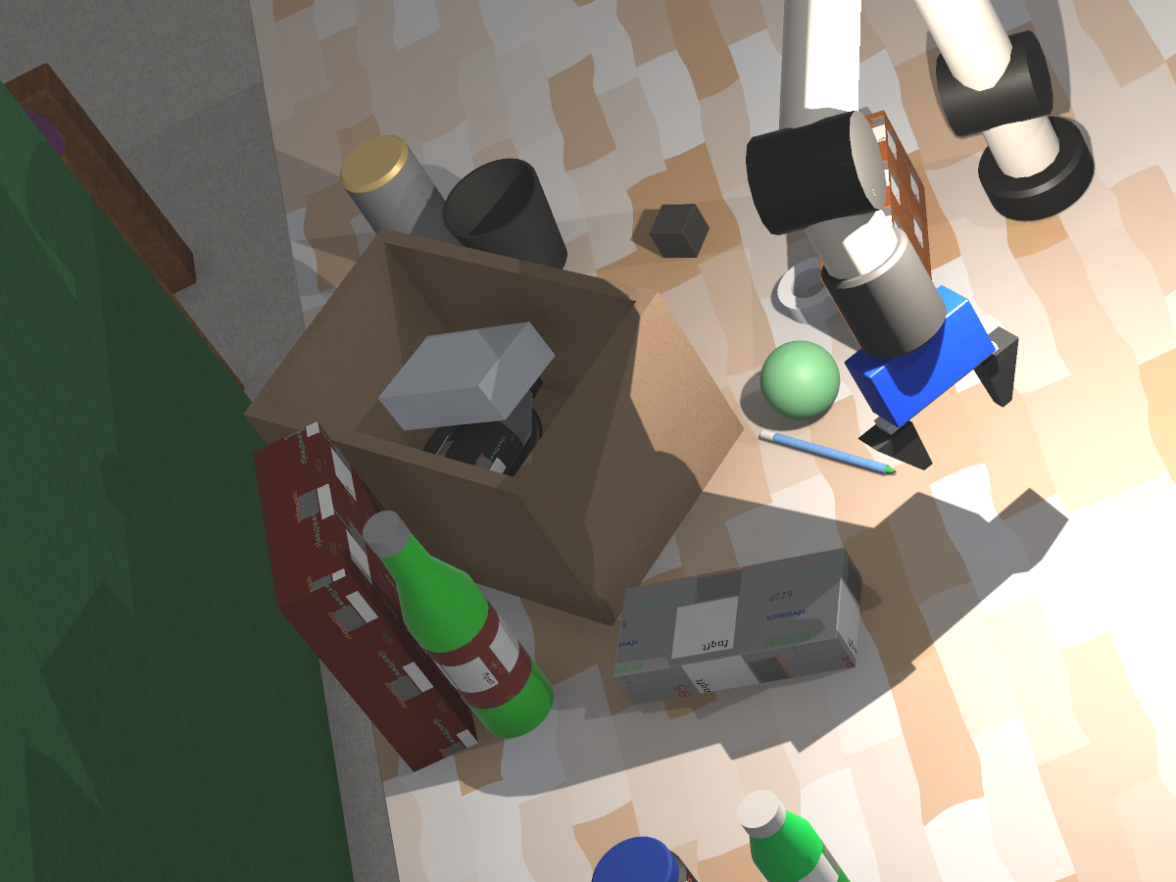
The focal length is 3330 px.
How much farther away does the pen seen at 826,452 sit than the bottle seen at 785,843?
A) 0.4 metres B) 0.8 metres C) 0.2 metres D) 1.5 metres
A
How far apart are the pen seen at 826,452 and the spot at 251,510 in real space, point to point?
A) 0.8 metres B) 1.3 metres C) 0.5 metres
B
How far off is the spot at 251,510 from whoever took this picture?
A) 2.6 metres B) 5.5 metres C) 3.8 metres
C
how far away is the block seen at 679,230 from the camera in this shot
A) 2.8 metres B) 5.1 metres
A
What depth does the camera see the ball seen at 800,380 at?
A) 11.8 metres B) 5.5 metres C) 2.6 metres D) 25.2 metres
C
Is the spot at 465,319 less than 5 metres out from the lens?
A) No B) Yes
B
